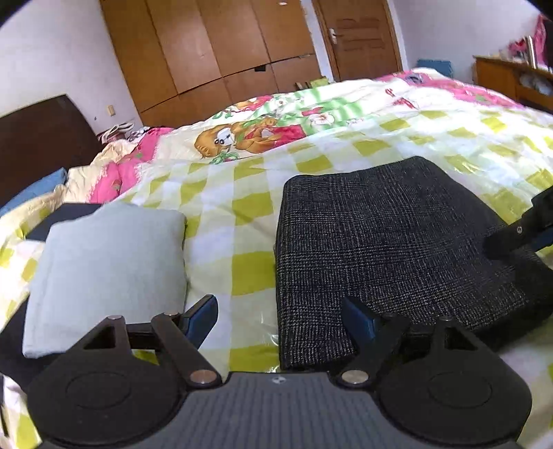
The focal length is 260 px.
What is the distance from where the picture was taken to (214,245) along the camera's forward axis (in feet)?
0.986

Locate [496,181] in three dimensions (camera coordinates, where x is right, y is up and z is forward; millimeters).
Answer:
(317, 68, 268)

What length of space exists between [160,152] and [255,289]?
822 mm

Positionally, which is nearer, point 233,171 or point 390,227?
point 390,227

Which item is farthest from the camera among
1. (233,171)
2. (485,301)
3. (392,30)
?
(392,30)

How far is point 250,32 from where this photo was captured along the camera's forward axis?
5.578 ft

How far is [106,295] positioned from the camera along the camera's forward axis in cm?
20.0

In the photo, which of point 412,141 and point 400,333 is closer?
point 400,333

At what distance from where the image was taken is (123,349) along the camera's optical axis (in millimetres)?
63

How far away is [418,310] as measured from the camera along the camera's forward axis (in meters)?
0.140

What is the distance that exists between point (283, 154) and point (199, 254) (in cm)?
29.8

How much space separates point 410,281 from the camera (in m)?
0.157

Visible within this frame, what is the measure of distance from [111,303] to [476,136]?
2.038 feet

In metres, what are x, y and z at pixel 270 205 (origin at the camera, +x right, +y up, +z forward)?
(-0.007, 0.025, 0.329)

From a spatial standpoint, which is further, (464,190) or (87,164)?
(87,164)

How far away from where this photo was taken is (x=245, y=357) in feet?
0.583

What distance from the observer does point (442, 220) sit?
193mm

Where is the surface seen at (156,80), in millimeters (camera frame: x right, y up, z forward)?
(-1046, 1281, 1827)

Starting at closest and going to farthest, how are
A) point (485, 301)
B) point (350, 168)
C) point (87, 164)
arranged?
point (485, 301) → point (350, 168) → point (87, 164)

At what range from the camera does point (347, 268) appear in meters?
0.169

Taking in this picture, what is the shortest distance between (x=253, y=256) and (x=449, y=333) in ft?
0.700

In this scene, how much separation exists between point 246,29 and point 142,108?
1.138m

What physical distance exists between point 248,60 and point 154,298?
2186 mm
